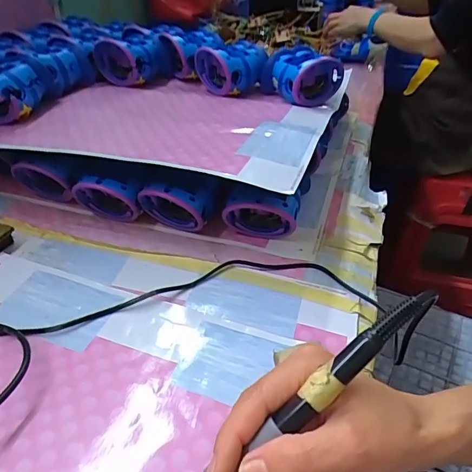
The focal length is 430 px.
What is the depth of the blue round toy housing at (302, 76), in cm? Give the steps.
Endpoints: (266, 61), (337, 90)
Real size ≈ 10.9 cm
Size in the image = √((337 - 266)² + (90 - 61)²) = 77 px
Distance = focal length × real size / size in the image = 430 × 10.9 / 77 = 60.9 cm
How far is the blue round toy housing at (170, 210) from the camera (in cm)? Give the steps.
Endpoints: (137, 196), (211, 209)
Real size ≈ 8.5 cm
Size in the image = √((211 - 137)² + (209 - 196)²) = 75 px
Distance = focal length × real size / size in the image = 430 × 8.5 / 75 = 48.7 cm
